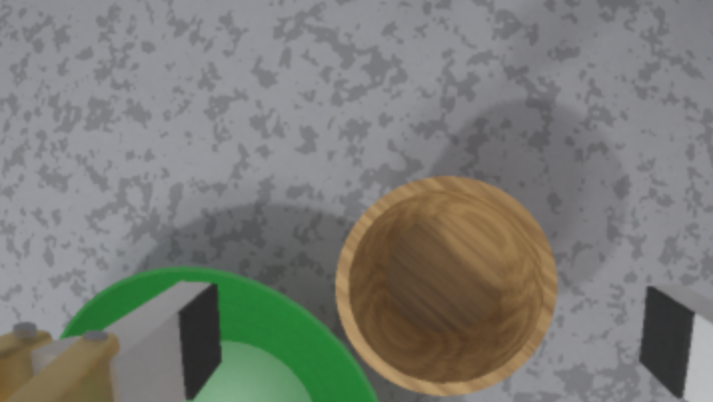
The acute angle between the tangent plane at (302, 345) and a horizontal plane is 48°.
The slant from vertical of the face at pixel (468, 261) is 90°.
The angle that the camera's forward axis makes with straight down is 8°.
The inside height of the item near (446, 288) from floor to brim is 6 cm.
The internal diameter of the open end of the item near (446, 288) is 8 cm.
